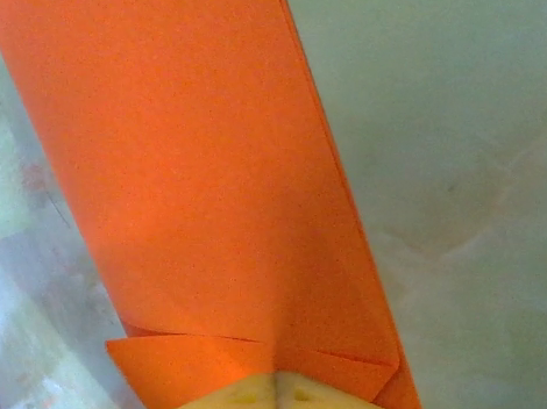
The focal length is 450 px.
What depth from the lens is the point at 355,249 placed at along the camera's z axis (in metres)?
0.068

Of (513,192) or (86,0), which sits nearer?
(513,192)

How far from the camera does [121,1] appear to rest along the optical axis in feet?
0.283

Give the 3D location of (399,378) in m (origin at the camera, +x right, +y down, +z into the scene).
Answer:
(0.020, 0.027, 0.070)

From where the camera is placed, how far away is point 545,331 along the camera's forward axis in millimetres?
52

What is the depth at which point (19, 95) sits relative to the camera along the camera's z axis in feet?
0.452

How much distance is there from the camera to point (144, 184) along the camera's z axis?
104 millimetres

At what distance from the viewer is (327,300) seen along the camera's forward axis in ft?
0.247

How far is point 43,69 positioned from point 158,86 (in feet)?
0.171

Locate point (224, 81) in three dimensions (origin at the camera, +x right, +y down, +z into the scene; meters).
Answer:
(-0.008, -0.020, 0.075)

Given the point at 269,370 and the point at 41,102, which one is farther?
the point at 41,102

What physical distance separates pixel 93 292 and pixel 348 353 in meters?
0.110

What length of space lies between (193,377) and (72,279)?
0.075m

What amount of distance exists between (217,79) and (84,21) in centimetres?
4.3

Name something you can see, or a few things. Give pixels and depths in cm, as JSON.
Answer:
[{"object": "sheet", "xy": [185, 171], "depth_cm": 9.1}]

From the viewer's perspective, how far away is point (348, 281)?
2.79 inches

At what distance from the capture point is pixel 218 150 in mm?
82

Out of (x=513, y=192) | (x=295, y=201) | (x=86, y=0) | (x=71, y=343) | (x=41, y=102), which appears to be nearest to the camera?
(x=513, y=192)
